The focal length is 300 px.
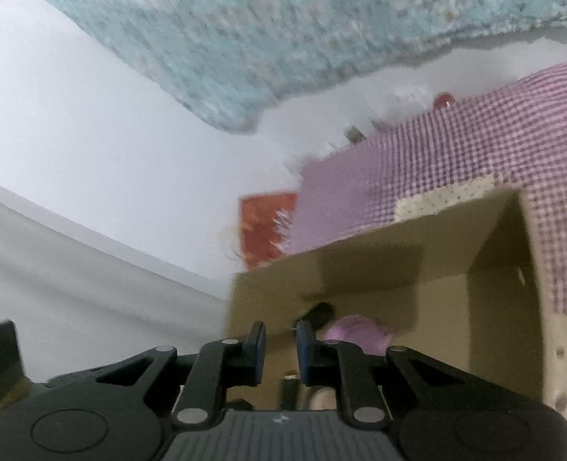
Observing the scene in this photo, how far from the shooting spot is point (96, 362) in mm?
882

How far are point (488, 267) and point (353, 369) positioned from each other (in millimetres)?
210

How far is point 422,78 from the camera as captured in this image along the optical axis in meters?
0.712

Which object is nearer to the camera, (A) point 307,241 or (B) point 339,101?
(A) point 307,241

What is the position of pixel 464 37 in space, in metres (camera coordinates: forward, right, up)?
(0.531, 0.442, 0.489)

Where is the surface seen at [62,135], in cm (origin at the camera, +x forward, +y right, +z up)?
(65.6, -61.9, 28.4)

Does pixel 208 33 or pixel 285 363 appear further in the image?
pixel 208 33

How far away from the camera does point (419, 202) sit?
31.4 centimetres

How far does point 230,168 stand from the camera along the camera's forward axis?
101.1 cm

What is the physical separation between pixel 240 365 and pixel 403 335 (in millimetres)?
224

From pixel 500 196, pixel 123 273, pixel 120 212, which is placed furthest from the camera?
pixel 123 273

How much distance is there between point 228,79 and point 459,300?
90.0cm

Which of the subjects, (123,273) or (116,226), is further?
(123,273)

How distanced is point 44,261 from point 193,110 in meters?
0.754

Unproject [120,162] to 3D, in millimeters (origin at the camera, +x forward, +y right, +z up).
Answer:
(770, -467, 205)

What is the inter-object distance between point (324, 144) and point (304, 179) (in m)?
0.630

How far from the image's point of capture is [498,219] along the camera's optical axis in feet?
0.519

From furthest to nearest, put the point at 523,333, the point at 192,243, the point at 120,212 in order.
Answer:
the point at 192,243 > the point at 120,212 > the point at 523,333

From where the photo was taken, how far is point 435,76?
68.9 cm

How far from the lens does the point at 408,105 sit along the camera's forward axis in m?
0.805

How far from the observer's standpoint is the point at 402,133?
1.232ft

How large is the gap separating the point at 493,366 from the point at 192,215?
33.45 inches

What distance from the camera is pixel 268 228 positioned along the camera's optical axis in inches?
34.37
